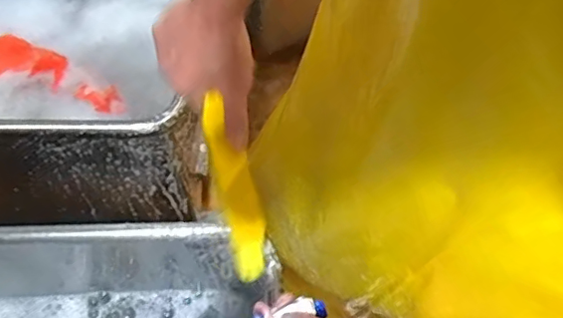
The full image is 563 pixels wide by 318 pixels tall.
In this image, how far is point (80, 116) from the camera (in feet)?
3.857

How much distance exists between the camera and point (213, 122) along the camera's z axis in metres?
0.572

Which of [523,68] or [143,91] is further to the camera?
[143,91]

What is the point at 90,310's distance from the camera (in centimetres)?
89.3

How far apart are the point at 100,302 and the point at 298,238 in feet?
1.614

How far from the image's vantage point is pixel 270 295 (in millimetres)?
633

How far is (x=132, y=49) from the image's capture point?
1273 mm

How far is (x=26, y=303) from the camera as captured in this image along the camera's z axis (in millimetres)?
892

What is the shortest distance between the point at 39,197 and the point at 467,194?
2.620 feet

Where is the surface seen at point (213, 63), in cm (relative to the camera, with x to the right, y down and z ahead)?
(-6.7, -9.3, 54.3)

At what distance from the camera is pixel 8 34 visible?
125.9 centimetres

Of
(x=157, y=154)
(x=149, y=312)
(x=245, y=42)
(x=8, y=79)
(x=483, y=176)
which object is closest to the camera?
(x=483, y=176)

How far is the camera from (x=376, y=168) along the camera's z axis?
33.2 cm

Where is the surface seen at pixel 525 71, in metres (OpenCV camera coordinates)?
(0.086, -0.031, 0.195)

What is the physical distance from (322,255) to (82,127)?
37.3 centimetres

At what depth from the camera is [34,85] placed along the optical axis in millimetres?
1232

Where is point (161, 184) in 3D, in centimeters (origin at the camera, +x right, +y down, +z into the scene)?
(-19.1, 4.1, 88.6)

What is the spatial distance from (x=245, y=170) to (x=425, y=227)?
283mm

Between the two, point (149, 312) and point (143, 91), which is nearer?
point (149, 312)

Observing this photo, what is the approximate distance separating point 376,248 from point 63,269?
26.43 inches

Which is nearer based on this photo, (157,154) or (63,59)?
(157,154)

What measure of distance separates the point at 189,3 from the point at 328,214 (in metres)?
0.259

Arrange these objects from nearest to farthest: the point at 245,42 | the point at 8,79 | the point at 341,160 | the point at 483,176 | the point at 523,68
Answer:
the point at 523,68 → the point at 483,176 → the point at 341,160 → the point at 245,42 → the point at 8,79
